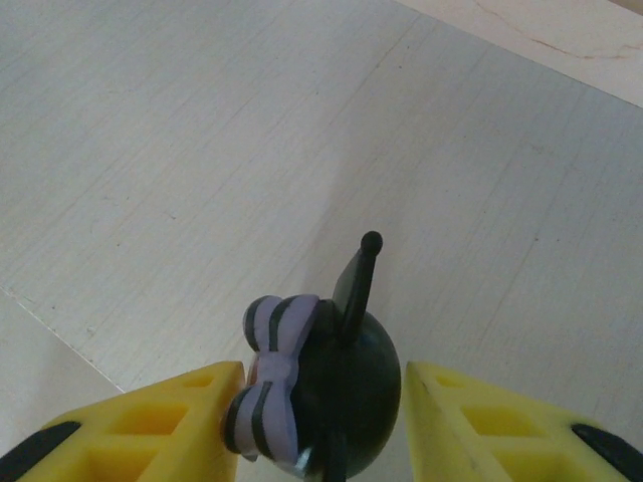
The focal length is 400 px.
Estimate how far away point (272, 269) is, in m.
0.137
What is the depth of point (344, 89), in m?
0.168
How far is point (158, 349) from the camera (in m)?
0.127
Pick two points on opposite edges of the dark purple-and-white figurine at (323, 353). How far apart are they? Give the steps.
Actual size ≈ 3.3 cm
Edge pixels: (246, 339), (399, 367)
Size in pixels = sqrt((399 - 246)^2 + (367 - 339)^2) = 156 px
